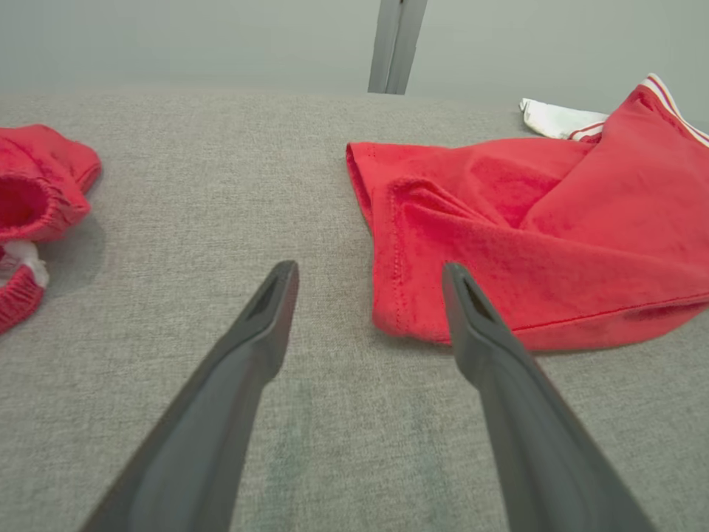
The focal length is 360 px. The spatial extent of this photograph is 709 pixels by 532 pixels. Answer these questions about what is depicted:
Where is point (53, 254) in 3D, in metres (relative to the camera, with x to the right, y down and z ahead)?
(-0.148, -0.006, 0.175)

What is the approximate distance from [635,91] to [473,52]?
34.9 centimetres

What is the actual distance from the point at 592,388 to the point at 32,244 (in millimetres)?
259

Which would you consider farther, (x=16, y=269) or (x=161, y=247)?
(x=161, y=247)

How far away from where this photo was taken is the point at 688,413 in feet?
0.542

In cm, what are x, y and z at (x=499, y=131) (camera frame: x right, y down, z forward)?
(13.4, -12.4, 32.5)

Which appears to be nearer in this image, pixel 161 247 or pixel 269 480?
pixel 269 480

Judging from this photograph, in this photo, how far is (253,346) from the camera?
7.8cm

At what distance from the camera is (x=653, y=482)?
0.478ft

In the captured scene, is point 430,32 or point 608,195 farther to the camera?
point 430,32

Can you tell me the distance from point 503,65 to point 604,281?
2.119 feet

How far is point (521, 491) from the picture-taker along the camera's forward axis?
0.059 m

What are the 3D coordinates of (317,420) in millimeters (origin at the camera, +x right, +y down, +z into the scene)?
(-14, 61, 144)

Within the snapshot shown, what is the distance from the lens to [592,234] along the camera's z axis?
0.194 meters

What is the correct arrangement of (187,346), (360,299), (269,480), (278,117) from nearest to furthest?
(269,480)
(187,346)
(360,299)
(278,117)

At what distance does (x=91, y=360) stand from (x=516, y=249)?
0.185m

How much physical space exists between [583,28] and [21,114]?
0.831m

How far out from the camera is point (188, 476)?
0.057 m

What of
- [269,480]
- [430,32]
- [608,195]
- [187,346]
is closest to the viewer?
[269,480]

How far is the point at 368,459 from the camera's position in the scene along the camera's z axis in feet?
0.452

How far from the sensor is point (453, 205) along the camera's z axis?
0.546 ft

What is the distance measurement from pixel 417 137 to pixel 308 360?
21.4 cm

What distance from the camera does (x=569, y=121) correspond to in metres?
0.336
